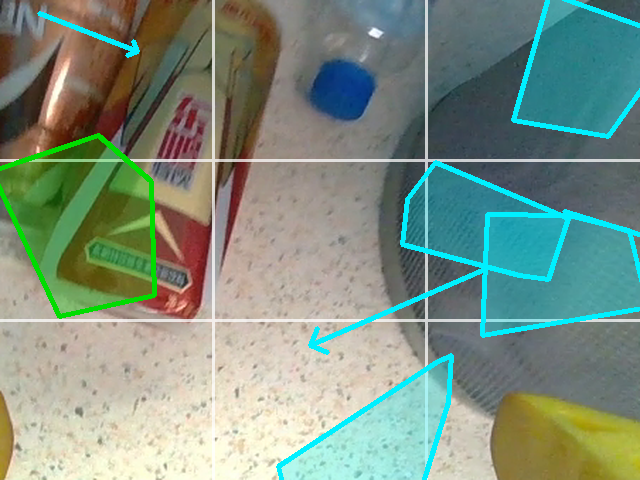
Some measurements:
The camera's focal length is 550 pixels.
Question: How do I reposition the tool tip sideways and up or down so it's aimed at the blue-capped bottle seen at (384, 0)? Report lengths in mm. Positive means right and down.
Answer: (66, -46)

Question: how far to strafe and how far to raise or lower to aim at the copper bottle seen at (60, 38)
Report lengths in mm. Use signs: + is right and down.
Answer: (-74, -39)

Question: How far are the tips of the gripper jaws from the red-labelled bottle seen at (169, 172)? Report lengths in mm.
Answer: 126

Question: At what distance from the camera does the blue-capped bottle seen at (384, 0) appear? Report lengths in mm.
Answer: 276

